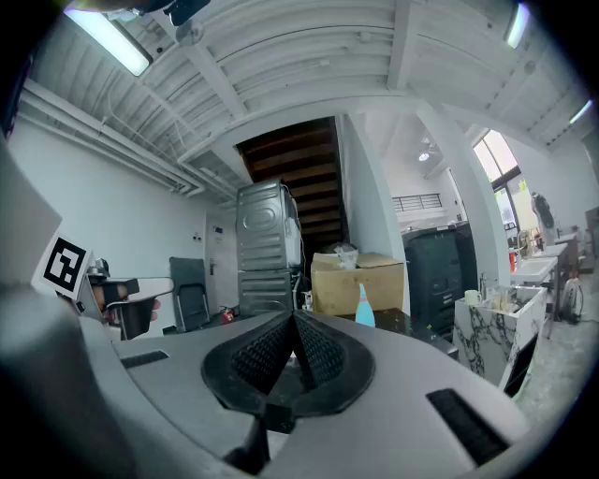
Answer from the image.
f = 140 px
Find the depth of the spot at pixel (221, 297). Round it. Maybe 246 centimetres.
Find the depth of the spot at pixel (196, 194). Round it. Maybe 206 centimetres.
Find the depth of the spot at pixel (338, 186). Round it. Maybe 199 centimetres.
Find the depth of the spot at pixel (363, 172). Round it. Maybe 124 centimetres.
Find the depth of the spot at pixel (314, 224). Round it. Maybe 262 centimetres.
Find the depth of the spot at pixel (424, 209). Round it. Maybe 280 centimetres.
